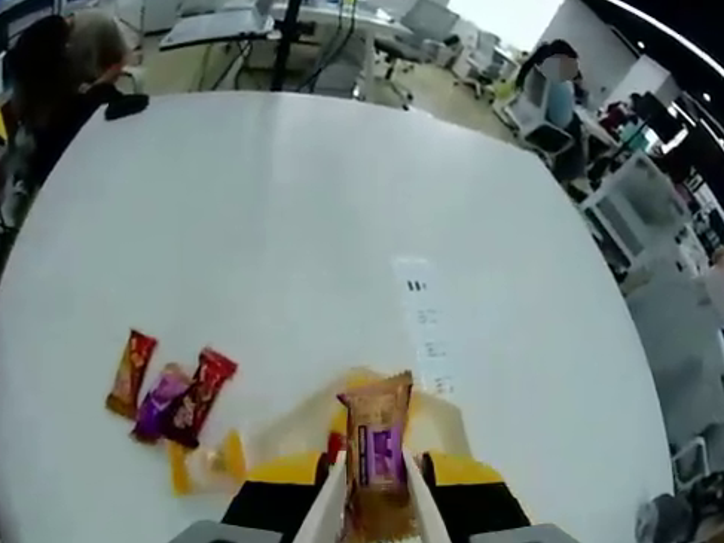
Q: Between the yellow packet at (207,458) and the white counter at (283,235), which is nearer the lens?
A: the yellow packet
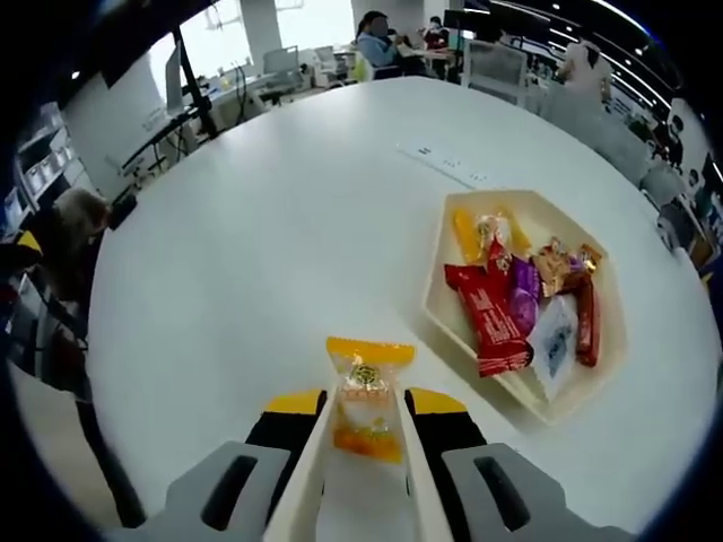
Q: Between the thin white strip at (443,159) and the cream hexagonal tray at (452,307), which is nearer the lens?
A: the cream hexagonal tray
